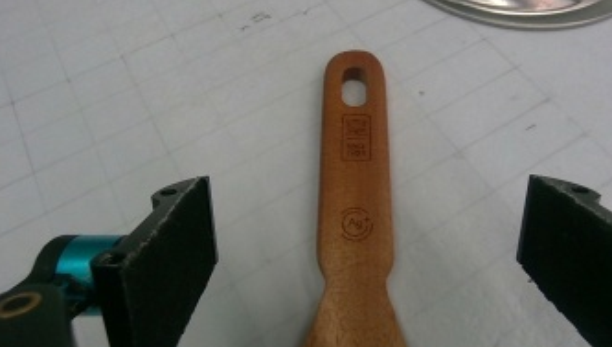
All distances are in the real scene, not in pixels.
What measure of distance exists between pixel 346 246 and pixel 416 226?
1.08 inches

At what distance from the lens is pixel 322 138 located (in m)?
0.150

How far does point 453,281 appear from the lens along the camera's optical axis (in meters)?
0.127

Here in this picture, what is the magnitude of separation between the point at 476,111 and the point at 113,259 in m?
0.142

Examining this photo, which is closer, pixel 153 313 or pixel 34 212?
pixel 153 313

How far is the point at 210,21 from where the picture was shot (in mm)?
191

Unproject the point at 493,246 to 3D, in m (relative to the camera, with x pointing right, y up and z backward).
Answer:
(0.063, -0.025, -0.131)

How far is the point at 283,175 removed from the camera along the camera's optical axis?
15.0 cm

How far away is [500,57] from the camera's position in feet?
0.558

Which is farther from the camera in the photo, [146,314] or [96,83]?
[96,83]

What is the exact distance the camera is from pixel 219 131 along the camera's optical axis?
161 millimetres

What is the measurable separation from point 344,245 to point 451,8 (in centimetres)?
12.6

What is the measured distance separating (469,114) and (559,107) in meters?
0.037

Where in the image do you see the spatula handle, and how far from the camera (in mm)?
[355, 239], 128 mm

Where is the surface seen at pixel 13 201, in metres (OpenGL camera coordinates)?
(-0.108, -0.010, -0.152)

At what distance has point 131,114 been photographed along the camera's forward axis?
16.8cm

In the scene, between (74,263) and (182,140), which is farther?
(182,140)

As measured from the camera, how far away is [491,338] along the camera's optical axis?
11.8 centimetres
